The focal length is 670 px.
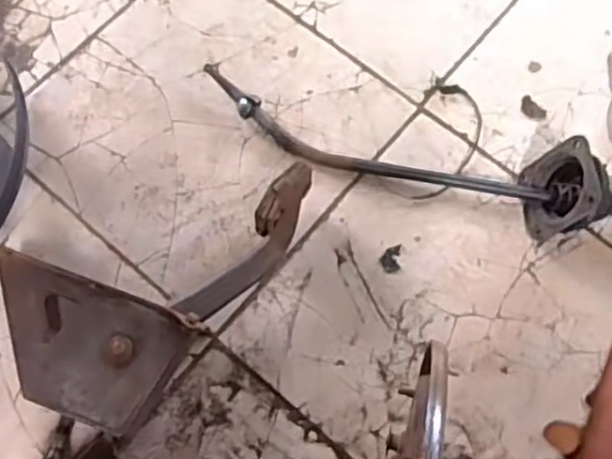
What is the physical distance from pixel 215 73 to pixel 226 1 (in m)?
0.125

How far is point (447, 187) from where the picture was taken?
854mm

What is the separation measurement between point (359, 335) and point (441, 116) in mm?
309

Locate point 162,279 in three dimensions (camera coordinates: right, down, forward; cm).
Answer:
(-16.9, 5.9, 78.3)

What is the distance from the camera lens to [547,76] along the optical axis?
0.918m

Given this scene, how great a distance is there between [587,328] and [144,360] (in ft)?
1.657

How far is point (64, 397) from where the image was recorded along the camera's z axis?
25.91 inches

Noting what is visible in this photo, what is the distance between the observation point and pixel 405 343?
0.782 metres

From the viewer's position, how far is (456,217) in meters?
0.842

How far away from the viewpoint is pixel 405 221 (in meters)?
0.835

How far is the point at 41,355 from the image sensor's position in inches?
26.36

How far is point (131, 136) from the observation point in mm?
843

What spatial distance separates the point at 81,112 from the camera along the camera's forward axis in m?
0.848

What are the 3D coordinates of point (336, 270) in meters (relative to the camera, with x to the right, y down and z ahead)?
(0.036, 0.049, 0.806)

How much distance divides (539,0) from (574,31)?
2.56 inches

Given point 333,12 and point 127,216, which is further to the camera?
point 333,12

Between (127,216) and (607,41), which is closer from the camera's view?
(127,216)

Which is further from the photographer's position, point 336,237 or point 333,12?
point 333,12

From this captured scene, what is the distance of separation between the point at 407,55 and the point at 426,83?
0.151 ft

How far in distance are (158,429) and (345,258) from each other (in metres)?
0.290

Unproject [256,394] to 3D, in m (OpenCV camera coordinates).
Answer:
(-0.055, 0.183, 0.749)
